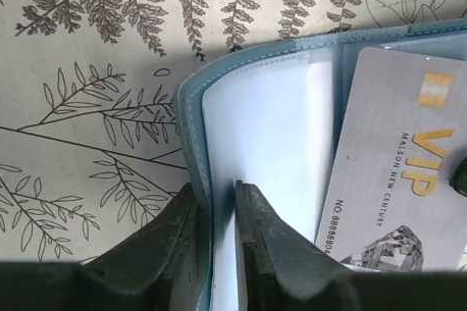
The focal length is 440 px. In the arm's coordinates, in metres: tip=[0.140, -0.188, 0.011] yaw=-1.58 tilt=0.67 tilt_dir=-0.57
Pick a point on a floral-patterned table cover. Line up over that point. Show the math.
Floral-patterned table cover: pixel (9, 16)
Spot straight below the gripper: (220, 193)
Offset right in the image ≈ -0.057 m
Offset up in the image ≈ 0.058 m
Image right, in the arm's axes = (cos(yaw), sin(yaw)) = (cos(-1.58), sin(-1.58)) = (-0.009, -1.000)
Image up, in the arm's axes = (-sin(yaw), cos(yaw)) = (1.000, -0.009)
Move = offset right × image right + offset up × image up = -0.057 × (-0.009, -1.000) + 0.058 × (1.000, -0.009) = (0.059, 0.056) m
Goal = tip + move = (0.140, -0.188) + (0.059, 0.056) = (0.199, -0.132) m
Length of the move = √(0.059² + 0.056²) = 0.081 m
Already lined up (within 0.02 m)? 0.081 ≥ 0.02, so no
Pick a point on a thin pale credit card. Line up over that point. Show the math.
Thin pale credit card: pixel (432, 112)
Spot straight below the gripper: (220, 193)
Offset right in the image ≈ 0.072 m
Offset up in the image ≈ 0.026 m
Image right, in the arm's axes = (cos(yaw), sin(yaw)) = (cos(-1.58), sin(-1.58)) = (-0.009, -1.000)
Image up, in the arm's axes = (-sin(yaw), cos(yaw)) = (1.000, -0.009)
Move = offset right × image right + offset up × image up = 0.072 × (-0.009, -1.000) + 0.026 × (1.000, -0.009) = (0.025, -0.072) m
Goal = tip + move = (0.140, -0.188) + (0.025, -0.072) = (0.165, -0.260) m
Length of the move = √(0.025² + (-0.072)²) = 0.076 m
Already lined up (within 0.02 m)? 0.076 ≥ 0.02, so no
